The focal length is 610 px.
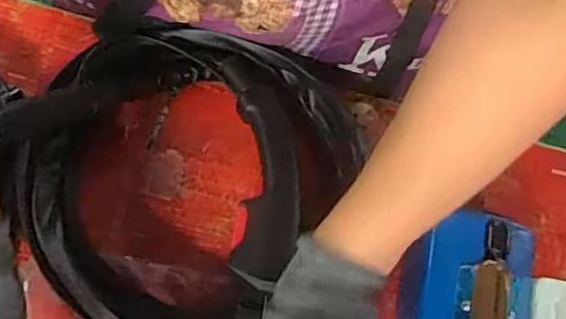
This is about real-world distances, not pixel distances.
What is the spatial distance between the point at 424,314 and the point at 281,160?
14.7cm

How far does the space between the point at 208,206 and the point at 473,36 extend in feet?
0.875

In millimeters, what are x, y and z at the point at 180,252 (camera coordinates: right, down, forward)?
(-82, 73, 489)

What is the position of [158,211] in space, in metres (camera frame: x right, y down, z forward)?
(-0.102, 0.042, 0.497)

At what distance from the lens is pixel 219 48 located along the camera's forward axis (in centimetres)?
48.9

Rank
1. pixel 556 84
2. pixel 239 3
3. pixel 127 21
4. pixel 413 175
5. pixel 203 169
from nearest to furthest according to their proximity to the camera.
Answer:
pixel 556 84 < pixel 413 175 < pixel 239 3 < pixel 127 21 < pixel 203 169

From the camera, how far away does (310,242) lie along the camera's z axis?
1.211 feet

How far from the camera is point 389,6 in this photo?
42.6cm

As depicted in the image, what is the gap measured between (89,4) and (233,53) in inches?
5.10

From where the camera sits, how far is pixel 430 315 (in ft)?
1.416

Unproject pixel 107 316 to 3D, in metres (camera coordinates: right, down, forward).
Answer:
(-0.114, 0.102, 0.400)

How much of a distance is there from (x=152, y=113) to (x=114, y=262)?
12.7 cm

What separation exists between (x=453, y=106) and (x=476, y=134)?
1.8cm

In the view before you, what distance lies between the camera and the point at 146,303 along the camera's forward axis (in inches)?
18.60

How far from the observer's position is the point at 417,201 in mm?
338

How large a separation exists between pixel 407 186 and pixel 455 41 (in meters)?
0.083

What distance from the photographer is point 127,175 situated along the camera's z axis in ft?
1.667

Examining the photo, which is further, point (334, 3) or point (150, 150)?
point (150, 150)

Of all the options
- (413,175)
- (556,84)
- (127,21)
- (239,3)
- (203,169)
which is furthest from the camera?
(203,169)

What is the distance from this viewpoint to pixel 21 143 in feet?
1.432

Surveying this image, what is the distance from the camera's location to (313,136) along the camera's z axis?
19.07 inches

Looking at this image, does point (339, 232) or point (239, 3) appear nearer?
point (339, 232)
